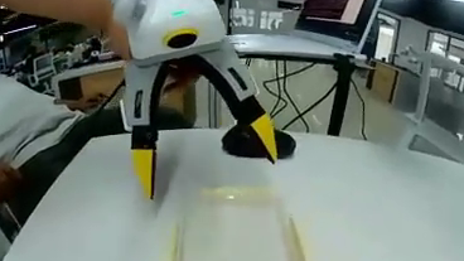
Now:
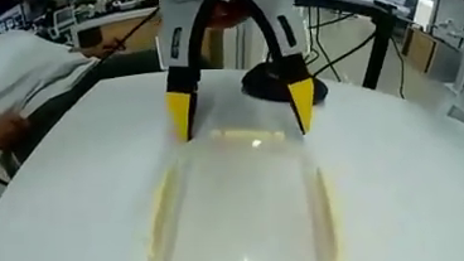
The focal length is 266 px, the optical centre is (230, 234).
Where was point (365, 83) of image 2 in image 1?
[329, 131]
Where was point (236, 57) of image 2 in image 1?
[209, 107]
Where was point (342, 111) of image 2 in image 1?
[309, 160]
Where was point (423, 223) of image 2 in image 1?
[382, 248]
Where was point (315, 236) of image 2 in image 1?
out of view
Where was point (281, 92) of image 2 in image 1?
[256, 149]
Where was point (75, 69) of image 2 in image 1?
[61, 123]
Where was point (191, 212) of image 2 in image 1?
[191, 257]
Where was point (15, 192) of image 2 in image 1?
[27, 241]
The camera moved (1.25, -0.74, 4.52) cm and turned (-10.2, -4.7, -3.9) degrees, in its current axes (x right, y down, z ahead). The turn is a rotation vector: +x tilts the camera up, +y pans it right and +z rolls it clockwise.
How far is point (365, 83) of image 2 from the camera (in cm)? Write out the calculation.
Same point in image 1: (329, 131)
Lens distortion: too large to triangulate
Estimated depth ≈ 51.1 cm
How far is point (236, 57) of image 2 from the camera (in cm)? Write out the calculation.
Same point in image 1: (209, 107)
Lens distortion: too large to triangulate
Estimated depth ≈ 142.9 cm
